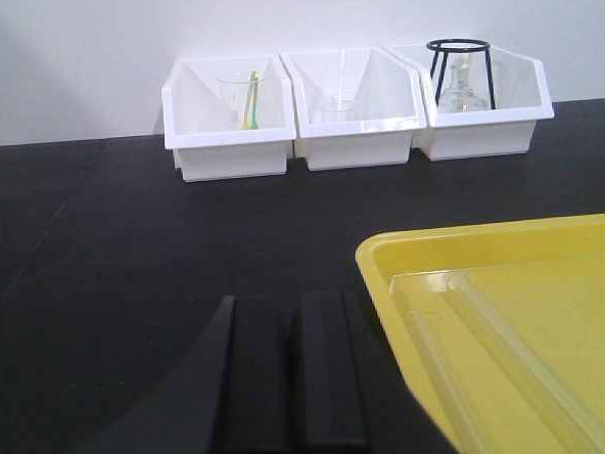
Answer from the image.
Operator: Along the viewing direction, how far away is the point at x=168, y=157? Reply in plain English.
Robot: The point at x=168, y=157 sits 0.703 metres from the camera.
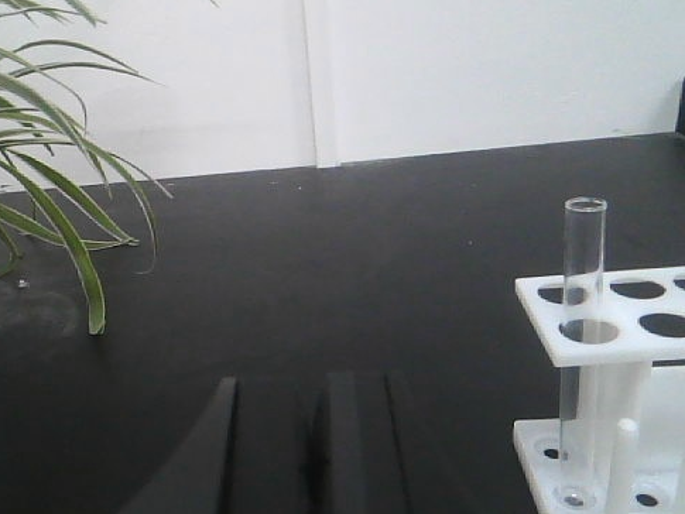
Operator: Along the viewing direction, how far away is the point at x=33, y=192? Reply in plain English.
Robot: The point at x=33, y=192 sits 0.529 metres from the camera.
